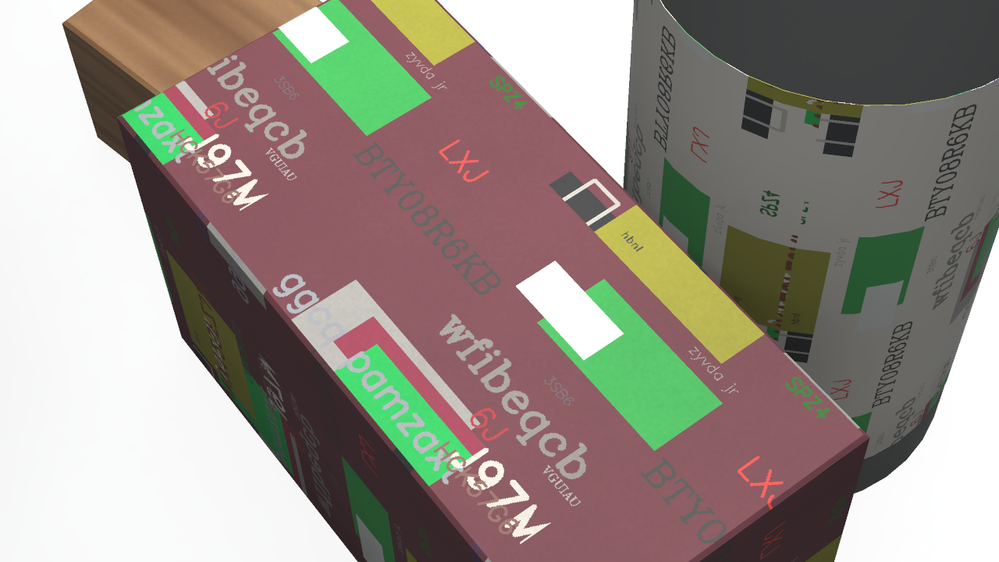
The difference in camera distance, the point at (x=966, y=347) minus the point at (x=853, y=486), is 3.4in.
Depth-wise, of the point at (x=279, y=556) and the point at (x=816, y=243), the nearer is the point at (x=816, y=243).
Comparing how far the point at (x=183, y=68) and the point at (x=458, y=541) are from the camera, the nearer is the point at (x=458, y=541).
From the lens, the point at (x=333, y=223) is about 13.3in away.
